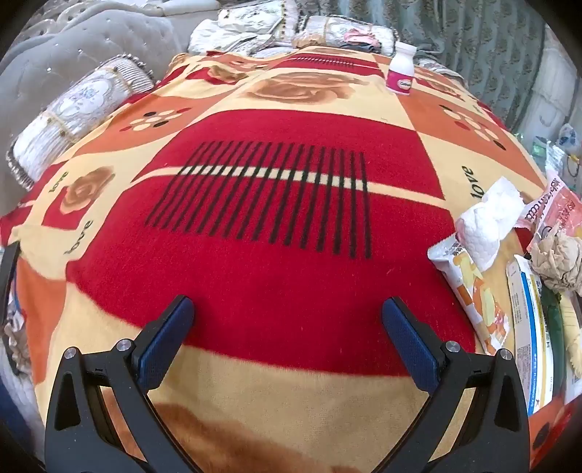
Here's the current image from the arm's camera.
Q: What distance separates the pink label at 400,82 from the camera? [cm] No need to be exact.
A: The pink label at 400,82 sits about 28 cm away.
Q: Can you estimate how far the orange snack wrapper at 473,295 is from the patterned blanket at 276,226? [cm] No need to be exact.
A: roughly 12 cm
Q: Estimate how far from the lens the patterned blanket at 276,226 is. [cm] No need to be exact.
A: It's about 13 cm away.
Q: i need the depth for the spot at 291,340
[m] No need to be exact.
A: Roughly 0.10 m from the viewpoint.
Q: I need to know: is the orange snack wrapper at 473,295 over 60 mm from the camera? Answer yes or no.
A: Yes
